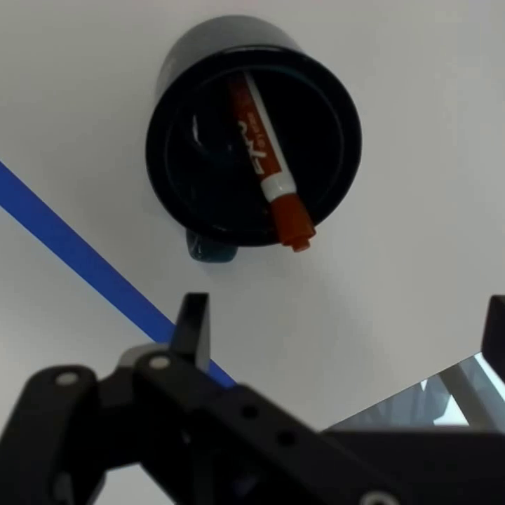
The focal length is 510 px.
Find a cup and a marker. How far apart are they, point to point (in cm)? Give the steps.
Cup: at (231, 34), depth ≈ 24.0 cm
Marker: at (259, 144), depth ≈ 26.0 cm
Difference across the image ≈ 4.9 cm
Depth difference = 26.0 − 24.0 = 2.0 cm
Total distance = √(difference across the image² + depth difference²) = √(4.9² + 2.0²) = 5.3 cm
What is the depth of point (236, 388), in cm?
9.8
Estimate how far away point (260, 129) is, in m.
0.260
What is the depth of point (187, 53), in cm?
24.4
